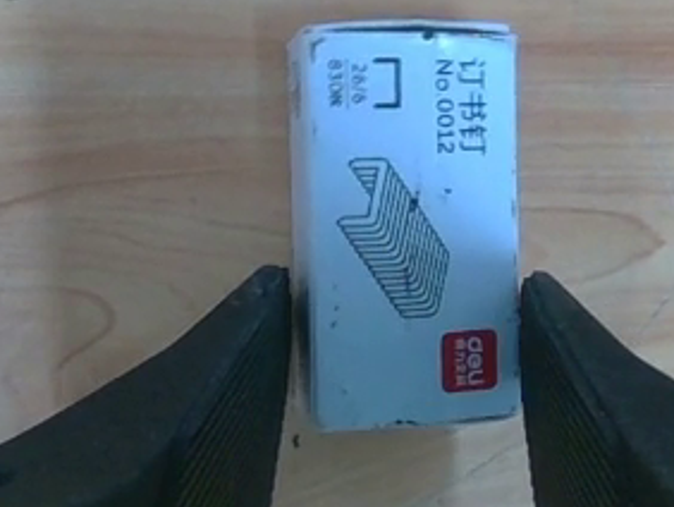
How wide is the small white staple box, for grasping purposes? Around 3.0cm across.
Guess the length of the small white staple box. I make the small white staple box about 5.3cm.
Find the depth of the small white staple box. 13.4cm from the camera.
